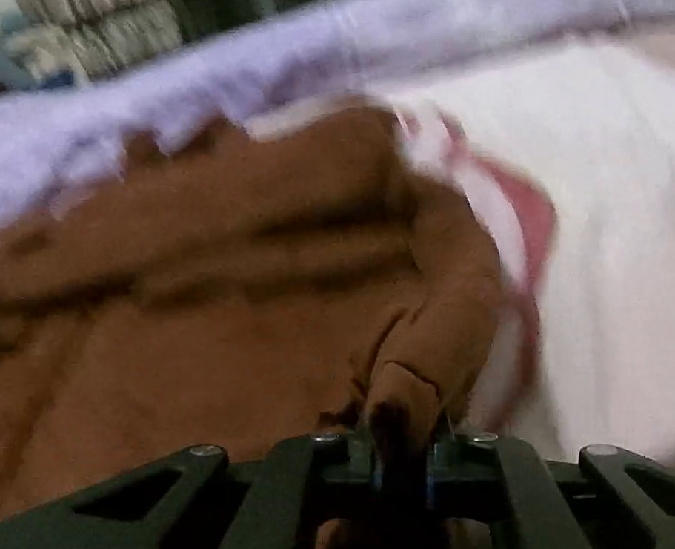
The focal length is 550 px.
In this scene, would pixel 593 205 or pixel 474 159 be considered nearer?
pixel 593 205

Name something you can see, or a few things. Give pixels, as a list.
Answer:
- brown garment [169, 305]

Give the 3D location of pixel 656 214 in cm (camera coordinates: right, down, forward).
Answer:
(18.6, -3.7, 28.6)

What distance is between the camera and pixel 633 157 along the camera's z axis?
35.0 cm

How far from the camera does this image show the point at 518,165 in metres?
0.391

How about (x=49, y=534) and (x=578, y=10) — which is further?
(x=578, y=10)

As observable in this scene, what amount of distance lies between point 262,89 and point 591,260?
594mm

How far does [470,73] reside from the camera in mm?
646

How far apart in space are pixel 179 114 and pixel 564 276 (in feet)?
2.189

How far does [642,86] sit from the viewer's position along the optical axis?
1.523 ft

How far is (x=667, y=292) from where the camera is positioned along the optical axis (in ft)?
0.765

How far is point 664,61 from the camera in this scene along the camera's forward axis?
1.773 feet

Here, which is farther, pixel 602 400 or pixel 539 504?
pixel 602 400

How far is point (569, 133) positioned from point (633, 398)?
284 mm

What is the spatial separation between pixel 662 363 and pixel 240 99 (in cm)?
68.8

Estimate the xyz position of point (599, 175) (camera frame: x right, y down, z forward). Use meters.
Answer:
(0.177, -0.069, 0.344)

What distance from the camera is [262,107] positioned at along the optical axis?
0.755m

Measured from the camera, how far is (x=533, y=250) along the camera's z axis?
295 mm
